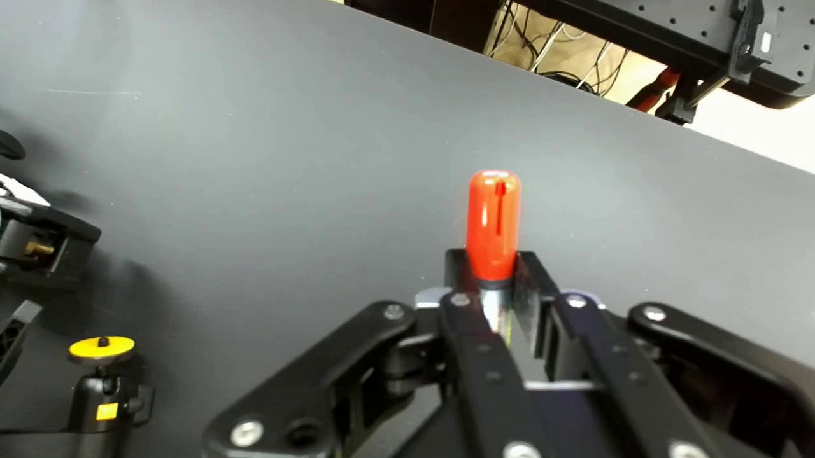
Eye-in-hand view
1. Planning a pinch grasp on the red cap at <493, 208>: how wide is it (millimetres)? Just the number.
17
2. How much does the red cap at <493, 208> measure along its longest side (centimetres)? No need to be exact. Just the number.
4
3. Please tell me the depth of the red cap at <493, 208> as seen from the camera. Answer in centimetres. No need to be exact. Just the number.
16
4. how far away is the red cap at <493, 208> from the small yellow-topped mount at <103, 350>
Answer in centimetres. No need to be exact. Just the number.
26
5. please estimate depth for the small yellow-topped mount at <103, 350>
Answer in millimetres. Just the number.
282
